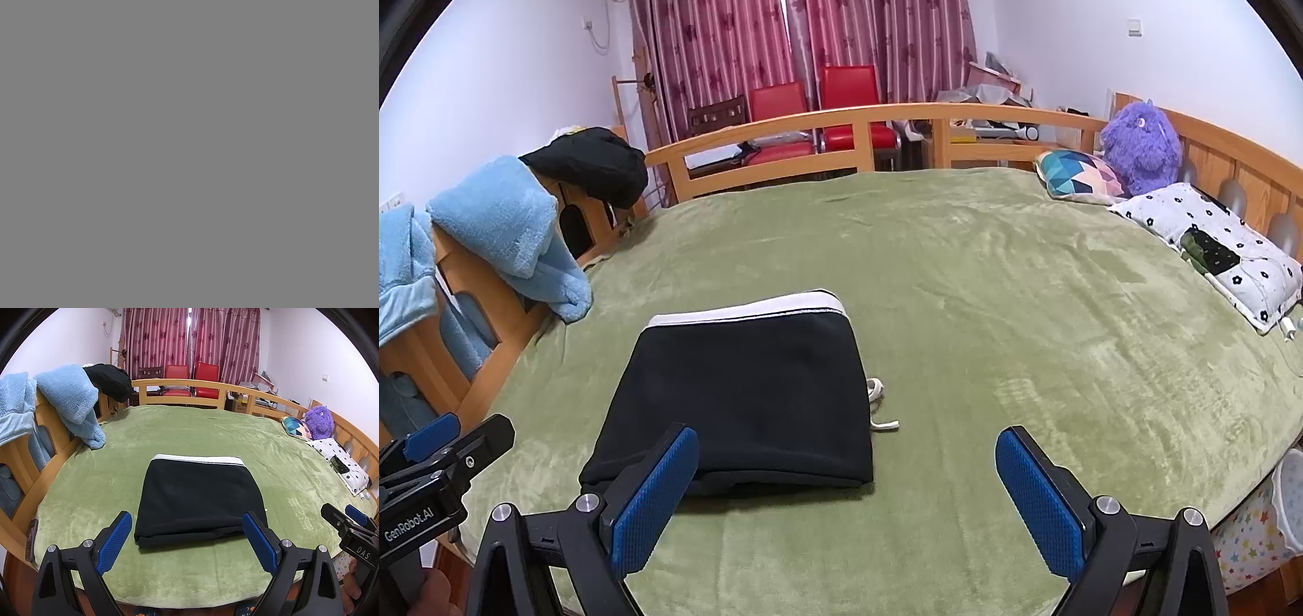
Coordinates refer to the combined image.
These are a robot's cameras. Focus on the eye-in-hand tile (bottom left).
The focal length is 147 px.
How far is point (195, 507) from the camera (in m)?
0.343
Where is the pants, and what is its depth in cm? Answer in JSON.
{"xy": [199, 497], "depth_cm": 36.8}
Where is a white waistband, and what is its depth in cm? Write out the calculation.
Position in the image: (199, 459)
Edges: (154, 456), (242, 462)
Size in the image = sqrt((242 - 154)^2 + (462 - 456)^2) = 88 px
Real size: about 29.5 cm
Distance = focal length * real size / size in the image = 147 * 29.5 / 88 = 49.3 cm
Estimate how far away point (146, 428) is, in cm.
79.4
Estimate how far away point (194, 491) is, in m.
0.384
